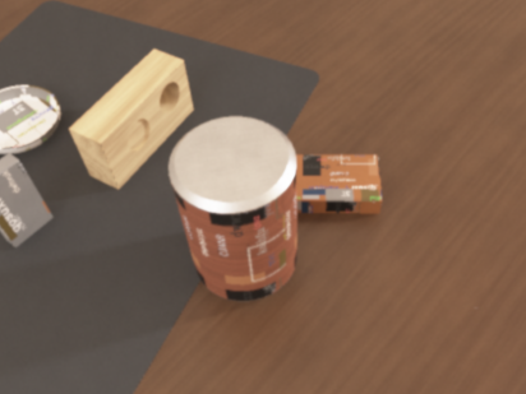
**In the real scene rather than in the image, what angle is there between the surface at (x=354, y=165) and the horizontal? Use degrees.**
0 deg

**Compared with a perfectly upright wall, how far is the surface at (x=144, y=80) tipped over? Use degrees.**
90 deg

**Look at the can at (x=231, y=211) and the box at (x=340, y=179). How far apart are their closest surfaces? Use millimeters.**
9 mm

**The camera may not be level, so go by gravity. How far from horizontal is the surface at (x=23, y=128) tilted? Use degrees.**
0 deg

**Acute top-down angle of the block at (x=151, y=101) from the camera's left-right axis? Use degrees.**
59 deg

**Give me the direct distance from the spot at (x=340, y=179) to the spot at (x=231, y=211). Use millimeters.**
151 mm

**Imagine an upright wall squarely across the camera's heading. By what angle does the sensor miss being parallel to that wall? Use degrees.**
51 deg

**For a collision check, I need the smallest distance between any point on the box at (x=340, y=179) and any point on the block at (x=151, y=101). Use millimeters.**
95 mm

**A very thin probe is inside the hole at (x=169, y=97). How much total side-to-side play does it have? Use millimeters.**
26 mm

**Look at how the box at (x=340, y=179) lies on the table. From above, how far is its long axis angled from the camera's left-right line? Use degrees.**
3 deg

